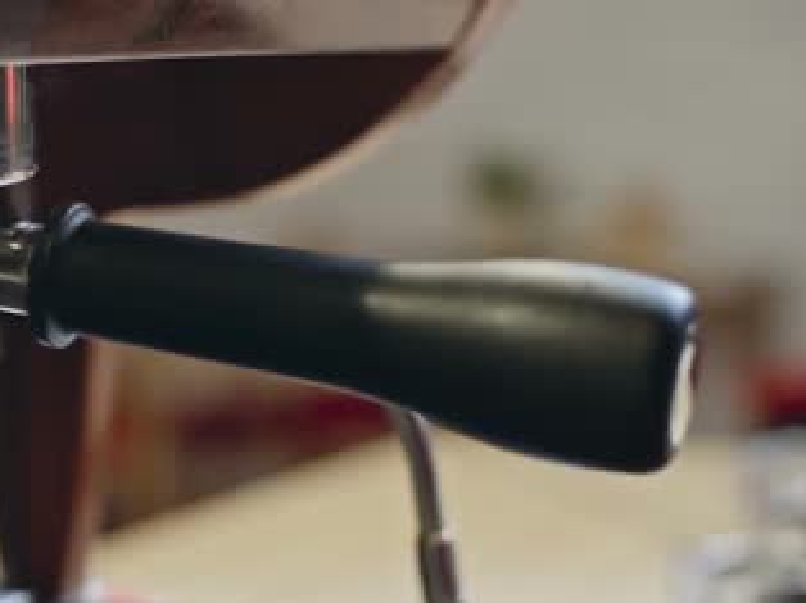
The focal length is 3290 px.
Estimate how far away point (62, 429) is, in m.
0.881
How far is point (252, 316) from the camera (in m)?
0.553
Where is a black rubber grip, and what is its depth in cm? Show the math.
Location: (396, 332)
Endpoints: (32, 270), (689, 388)
Apparent span = sqrt((689 - 32)**2 + (388 - 270)**2) = 668 px
Real span ~ 10.9 cm
Distance from the camera = focal length * real span / apparent span = 3290 * 10.9 / 668 = 53.7 cm
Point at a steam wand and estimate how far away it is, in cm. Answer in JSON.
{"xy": [432, 537], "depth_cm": 78.3}
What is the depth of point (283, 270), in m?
0.553
